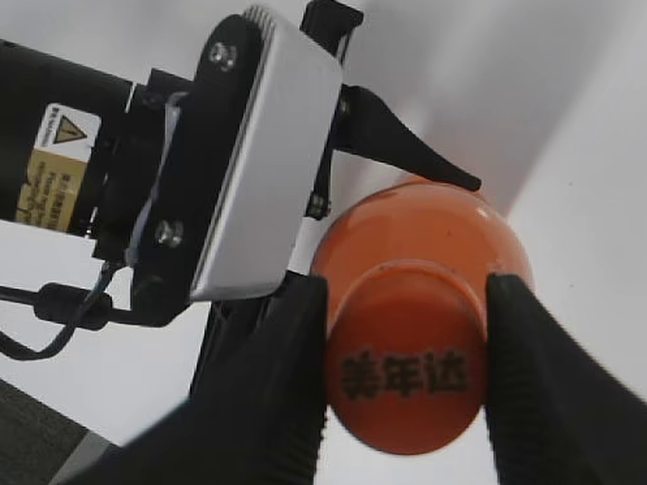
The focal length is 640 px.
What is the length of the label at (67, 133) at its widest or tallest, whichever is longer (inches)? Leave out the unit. 1.6
